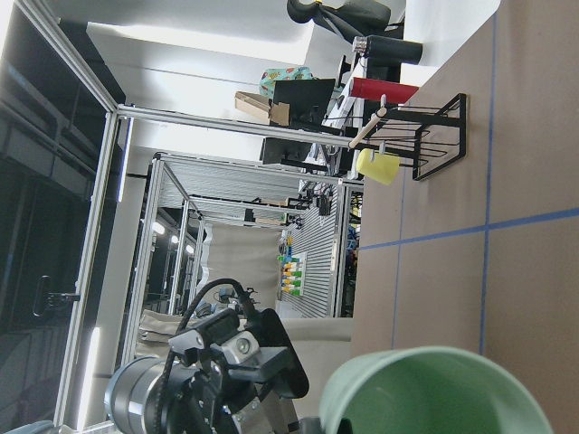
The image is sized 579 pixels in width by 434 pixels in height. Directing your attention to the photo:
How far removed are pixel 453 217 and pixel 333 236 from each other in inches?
52.36

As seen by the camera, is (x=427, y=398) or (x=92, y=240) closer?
(x=427, y=398)

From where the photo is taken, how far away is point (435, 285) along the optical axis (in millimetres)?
886

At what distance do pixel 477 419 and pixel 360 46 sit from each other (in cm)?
139.2

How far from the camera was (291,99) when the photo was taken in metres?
2.35

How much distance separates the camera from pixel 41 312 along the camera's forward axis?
1277 mm

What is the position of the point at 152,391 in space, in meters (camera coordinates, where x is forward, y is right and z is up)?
(0.355, -0.117, -0.150)

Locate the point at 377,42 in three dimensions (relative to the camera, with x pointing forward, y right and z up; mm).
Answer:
(1402, 295, 580)

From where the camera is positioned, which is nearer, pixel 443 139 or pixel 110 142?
pixel 443 139

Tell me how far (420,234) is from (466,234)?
0.697 feet

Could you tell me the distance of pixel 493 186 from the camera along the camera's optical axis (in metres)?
0.71

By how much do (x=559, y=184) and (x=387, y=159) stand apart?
439 mm

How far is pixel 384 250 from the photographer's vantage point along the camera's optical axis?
1244mm

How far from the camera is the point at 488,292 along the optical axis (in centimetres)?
69.2

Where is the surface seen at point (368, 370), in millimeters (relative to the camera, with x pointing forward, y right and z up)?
(167, 32, -62)

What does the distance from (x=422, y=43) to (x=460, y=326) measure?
40.16 inches

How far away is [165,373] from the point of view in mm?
321

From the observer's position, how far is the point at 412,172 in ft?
3.44

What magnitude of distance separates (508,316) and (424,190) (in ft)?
1.37

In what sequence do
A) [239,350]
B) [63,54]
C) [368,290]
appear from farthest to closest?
1. [368,290]
2. [63,54]
3. [239,350]

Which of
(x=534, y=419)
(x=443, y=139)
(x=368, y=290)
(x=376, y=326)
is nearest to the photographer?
(x=534, y=419)

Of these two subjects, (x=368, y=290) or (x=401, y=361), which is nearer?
(x=401, y=361)

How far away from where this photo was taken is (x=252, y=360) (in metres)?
0.24
